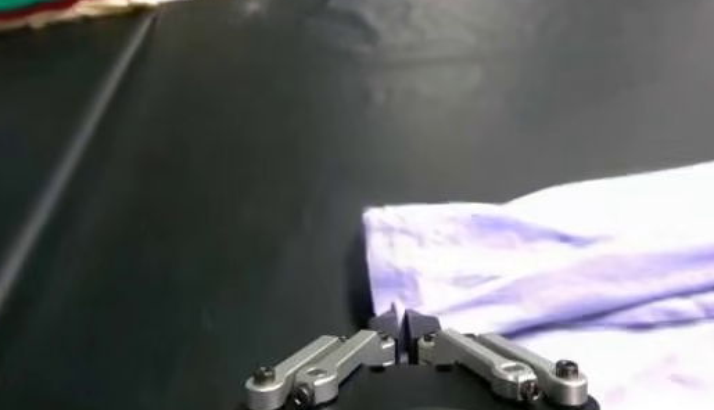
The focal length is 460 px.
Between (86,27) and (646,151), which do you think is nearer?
(646,151)

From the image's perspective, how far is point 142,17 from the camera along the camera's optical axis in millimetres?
554

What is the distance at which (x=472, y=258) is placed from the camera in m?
0.263

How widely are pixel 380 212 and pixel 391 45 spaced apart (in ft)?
0.809

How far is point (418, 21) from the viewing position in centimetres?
48.8

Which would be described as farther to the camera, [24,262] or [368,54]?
[368,54]

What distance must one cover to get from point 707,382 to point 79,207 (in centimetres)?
41.3

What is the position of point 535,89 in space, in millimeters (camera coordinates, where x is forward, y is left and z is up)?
(392, -157, 101)

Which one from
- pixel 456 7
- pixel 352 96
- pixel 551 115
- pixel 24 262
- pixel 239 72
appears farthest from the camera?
pixel 456 7

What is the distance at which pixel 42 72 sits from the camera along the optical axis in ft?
1.592

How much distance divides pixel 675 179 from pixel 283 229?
0.251m

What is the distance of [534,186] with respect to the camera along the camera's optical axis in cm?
31.4

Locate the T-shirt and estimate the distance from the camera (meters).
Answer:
(605, 250), 0.230 meters

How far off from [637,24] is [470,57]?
0.183 metres

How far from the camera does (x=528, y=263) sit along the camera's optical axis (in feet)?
0.798

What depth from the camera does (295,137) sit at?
1.230 ft

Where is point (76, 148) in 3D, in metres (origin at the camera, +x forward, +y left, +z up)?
(0.392, 0.233, 0.047)

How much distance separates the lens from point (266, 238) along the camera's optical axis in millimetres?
305
